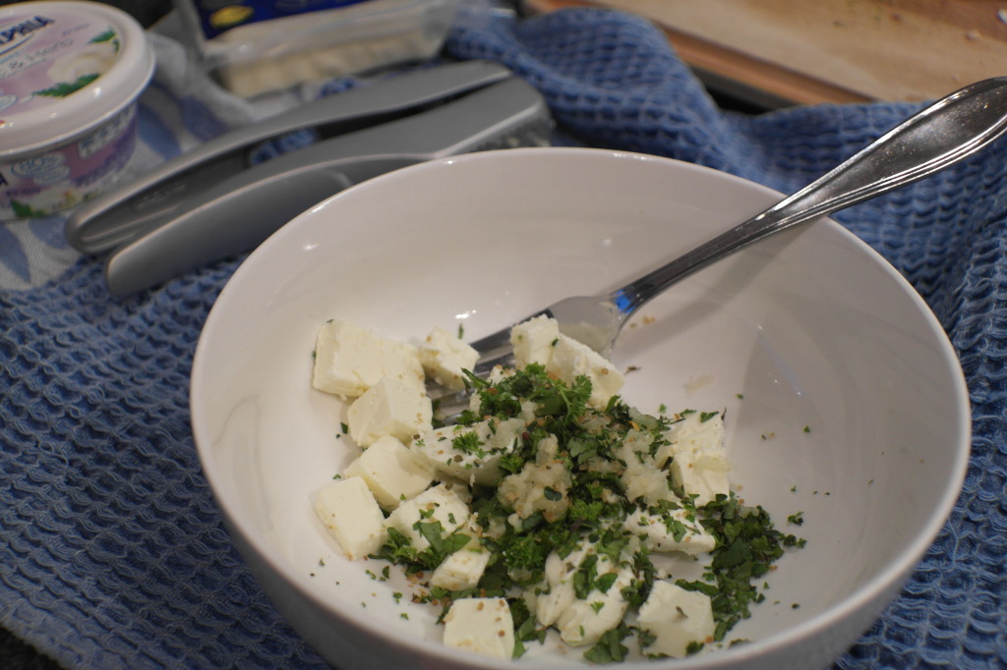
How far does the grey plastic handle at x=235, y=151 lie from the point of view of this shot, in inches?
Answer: 14.7 in.
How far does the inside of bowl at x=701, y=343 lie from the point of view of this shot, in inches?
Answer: 13.2 in.
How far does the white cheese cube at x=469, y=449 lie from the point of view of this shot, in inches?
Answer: 11.3 in.
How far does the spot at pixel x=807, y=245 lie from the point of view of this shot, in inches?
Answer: 12.4 in.
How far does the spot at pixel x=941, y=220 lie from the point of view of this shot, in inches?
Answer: 14.8 in.
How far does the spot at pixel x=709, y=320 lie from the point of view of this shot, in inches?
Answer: 13.2 in.
